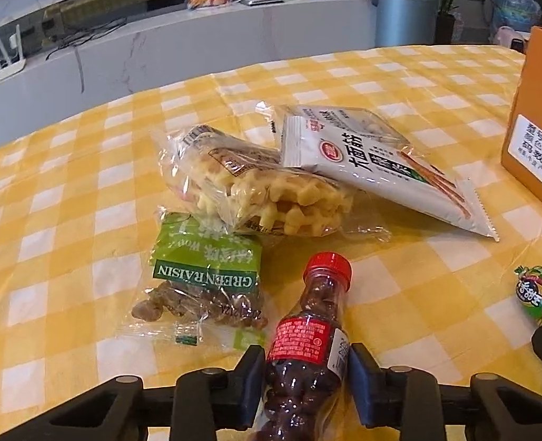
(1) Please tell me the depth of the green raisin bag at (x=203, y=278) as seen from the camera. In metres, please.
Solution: 0.168 metres
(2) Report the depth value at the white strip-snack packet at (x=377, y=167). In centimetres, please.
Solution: 20.9 centimetres
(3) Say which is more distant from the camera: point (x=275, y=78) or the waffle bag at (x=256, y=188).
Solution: Point (x=275, y=78)
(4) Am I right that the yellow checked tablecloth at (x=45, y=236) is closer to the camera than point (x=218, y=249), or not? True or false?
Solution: False
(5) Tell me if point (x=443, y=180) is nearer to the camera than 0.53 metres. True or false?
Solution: True
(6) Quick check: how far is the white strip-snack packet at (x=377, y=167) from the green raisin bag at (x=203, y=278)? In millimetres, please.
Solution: 111 millimetres
